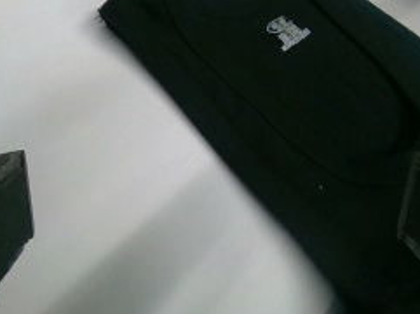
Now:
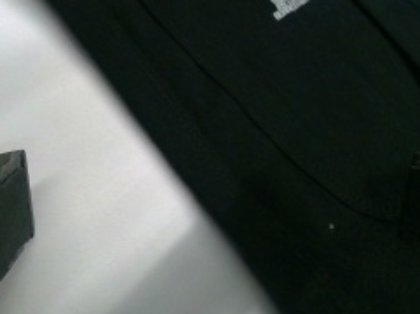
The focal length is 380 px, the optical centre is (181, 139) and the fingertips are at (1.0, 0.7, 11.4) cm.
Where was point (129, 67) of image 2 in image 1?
[185, 89]
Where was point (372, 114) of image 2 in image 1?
[355, 114]
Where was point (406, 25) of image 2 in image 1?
[388, 49]
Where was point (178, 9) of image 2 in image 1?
[214, 49]
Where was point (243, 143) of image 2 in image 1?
[261, 135]
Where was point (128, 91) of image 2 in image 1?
[185, 105]
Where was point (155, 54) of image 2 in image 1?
[201, 80]
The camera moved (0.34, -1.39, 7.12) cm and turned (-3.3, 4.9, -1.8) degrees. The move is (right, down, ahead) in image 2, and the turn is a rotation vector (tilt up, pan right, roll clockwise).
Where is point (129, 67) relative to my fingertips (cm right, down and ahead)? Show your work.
Same point in image 1: (185, 89)
Lens distortion: small
Corrected for the turn = (185, 89) rotated by (3.3, -4.9, 1.8) degrees = (154, 66)
Disparity in x = 154 - 129 = 25 px
Pixels from centre = 154 - 181 = -27 px
Depth = (focal length · move right - pixels from centre · move ahead) / disparity = (380 · 0.34 - (-27) · 7.12) / 25 = (129.2 - (-192.24)) / 25 = 321.44 / 25 = 12.9 cm
Right of the camera = (x - centre x) · depth / focal length = (129 - 181) · 12.9 / 380 = -1.8 cm
Down from the camera = (y - centre y) · depth / focal length = (67 - 139) · 12.9 / 380 = -2.4 cm
From the fingertips = (right, down, depth) - fingertips = (-1.8, -2.4, 12.9) - (1.0, 0.7, 11.4) = (-2.8, -3.1, 1.5) cm
Is that point where the fingertips would close? no
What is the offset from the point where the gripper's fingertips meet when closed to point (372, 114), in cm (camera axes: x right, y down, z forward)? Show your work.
Same point in image 1: (355, 114)
Lens distortion: small
Corrected for the turn = (355, 114) rotated by (3.3, -4.9, 1.8) degrees = (319, 98)
Disparity in x = 319 - 372 = -53 px
Pixels from centre = 319 - 181 = 138 px
Depth = (focal length · move right - pixels from centre · move ahead) / disparity = (380 · 0.34 - 138 · 7.12) / (-53) = (129.2 - 982.56) / (-53) = -853.36 / (-53) = 16.1 cm
Right of the camera = (x - centre x) · depth / focal length = (372 - 181) · 16.1 / 380 = 8.1 cm
Down from the camera = (y - centre y) · depth / focal length = (114 - 139) · 16.1 / 380 = -1.1 cm
From the fingertips = (right, down, depth) - fingertips = (8.1, -1.1, 16.1) - (1.0, 0.7, 11.4) = (7.1, -1.8, 4.7) cm
Is that point where the fingertips would close? no
